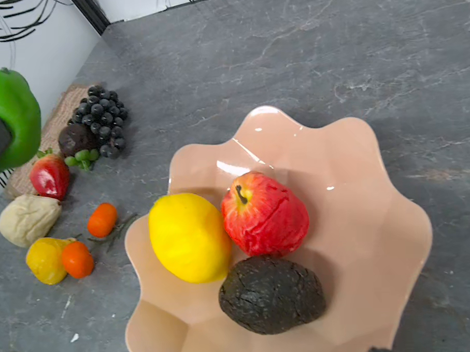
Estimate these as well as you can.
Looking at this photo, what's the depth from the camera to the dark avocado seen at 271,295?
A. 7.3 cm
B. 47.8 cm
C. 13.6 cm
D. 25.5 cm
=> D. 25.5 cm
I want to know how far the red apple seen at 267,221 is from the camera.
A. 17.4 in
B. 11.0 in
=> B. 11.0 in
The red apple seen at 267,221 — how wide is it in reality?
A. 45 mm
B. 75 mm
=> B. 75 mm
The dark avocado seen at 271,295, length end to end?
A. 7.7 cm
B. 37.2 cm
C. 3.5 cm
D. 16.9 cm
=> A. 7.7 cm
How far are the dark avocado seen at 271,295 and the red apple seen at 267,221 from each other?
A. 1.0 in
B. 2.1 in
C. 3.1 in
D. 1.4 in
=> B. 2.1 in
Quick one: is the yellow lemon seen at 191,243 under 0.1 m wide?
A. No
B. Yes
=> B. Yes
